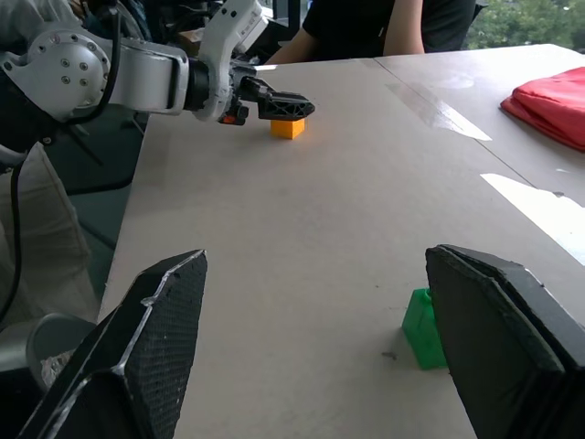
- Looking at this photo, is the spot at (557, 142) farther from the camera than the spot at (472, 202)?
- Yes.
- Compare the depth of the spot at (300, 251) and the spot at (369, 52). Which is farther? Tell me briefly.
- The spot at (369, 52), by depth.
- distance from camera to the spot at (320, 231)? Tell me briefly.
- Roughly 29.8 cm from the viewpoint.
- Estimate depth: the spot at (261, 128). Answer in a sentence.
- It's 44.1 cm away.
